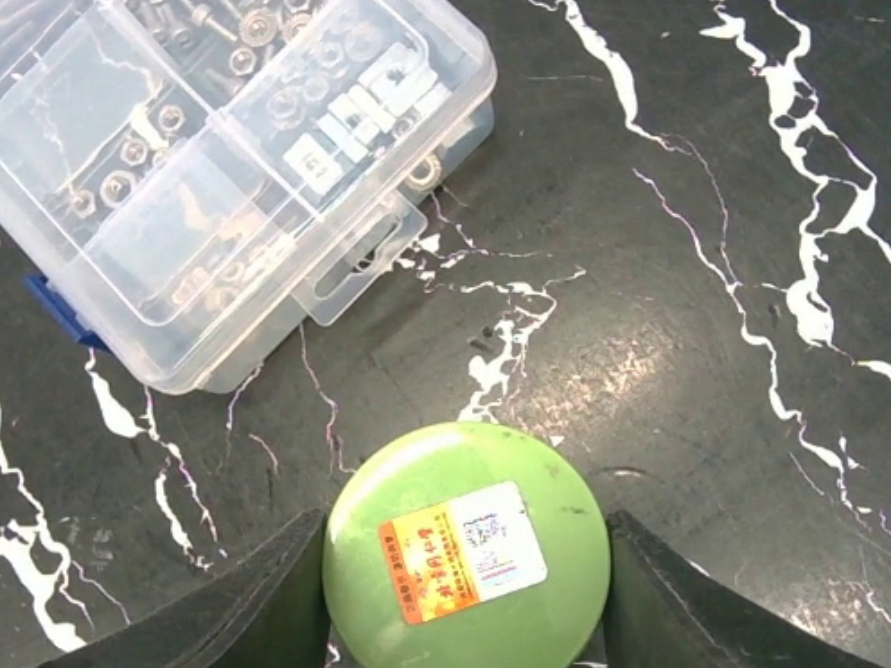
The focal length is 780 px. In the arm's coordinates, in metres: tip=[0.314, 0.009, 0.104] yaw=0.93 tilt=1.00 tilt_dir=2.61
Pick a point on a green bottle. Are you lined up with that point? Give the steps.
Green bottle: pixel (433, 501)
Going straight down, the gripper lands at: (467, 527)
Gap right in the picture ≈ -0.004 m
Gap up in the picture ≈ 0.005 m
Picture right, in the arm's axes = (cos(yaw), sin(yaw)) = (cos(0.93), sin(0.93)) = (0.598, 0.802)
Picture up, in the arm's axes = (-sin(yaw), cos(yaw)) = (-0.802, 0.598)
Move = gap right · picture right + gap up · picture up = -0.004 · (0.598, 0.802) + 0.005 · (-0.802, 0.598) = (-0.006, 0.000) m
New position = tip + move = (0.314, 0.009) + (-0.006, 0.000) = (0.308, 0.009) m
Length of the move = √((-0.006)² + 0.000²) = 0.006 m
Lined up (within 0.02 m)? 0.006 < 0.02, so yes
